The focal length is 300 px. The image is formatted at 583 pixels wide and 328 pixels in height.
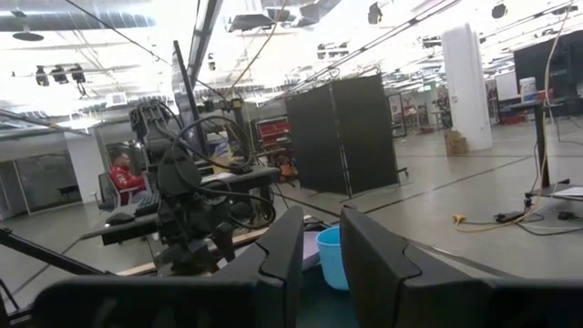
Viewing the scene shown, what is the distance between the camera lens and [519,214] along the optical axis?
8.853 ft

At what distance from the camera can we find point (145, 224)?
1.135 metres

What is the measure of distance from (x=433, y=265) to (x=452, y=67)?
572.5 centimetres

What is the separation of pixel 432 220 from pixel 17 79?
5842 millimetres

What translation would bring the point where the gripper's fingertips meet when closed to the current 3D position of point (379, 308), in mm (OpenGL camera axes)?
(10, -15, 39)

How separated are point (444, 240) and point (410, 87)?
3686mm

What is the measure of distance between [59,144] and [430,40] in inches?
253.47

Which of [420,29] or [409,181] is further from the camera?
[420,29]

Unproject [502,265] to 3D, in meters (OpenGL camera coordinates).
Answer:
(1.438, -0.680, -2.008)

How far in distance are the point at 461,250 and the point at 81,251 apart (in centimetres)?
395.1

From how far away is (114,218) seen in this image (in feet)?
3.786

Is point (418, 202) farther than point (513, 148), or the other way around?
point (513, 148)

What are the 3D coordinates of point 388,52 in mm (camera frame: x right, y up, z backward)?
(1679, 1985, -5152)

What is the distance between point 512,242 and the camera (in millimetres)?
2270

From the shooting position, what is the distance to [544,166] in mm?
2881

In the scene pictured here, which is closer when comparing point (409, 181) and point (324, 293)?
point (324, 293)

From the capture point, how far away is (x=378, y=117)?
14.145 ft

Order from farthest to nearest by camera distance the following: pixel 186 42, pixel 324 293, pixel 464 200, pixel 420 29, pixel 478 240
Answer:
pixel 420 29
pixel 186 42
pixel 464 200
pixel 478 240
pixel 324 293

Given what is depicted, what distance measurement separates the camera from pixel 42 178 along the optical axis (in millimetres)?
4665

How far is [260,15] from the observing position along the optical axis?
3.735m

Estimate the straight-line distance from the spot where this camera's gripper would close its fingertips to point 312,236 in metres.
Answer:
0.638

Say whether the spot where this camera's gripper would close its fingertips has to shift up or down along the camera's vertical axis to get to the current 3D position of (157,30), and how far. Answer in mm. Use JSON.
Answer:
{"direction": "up", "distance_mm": 1697}

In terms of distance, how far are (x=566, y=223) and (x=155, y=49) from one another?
499.5 centimetres

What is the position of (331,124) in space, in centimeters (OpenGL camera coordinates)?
(55.4, 59.6, -424.1)

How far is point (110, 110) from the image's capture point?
4.722m

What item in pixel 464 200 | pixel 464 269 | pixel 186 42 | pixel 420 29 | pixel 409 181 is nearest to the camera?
pixel 464 269

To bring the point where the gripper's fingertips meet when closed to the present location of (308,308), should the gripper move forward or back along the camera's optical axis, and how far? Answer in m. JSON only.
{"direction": "forward", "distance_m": 0.372}
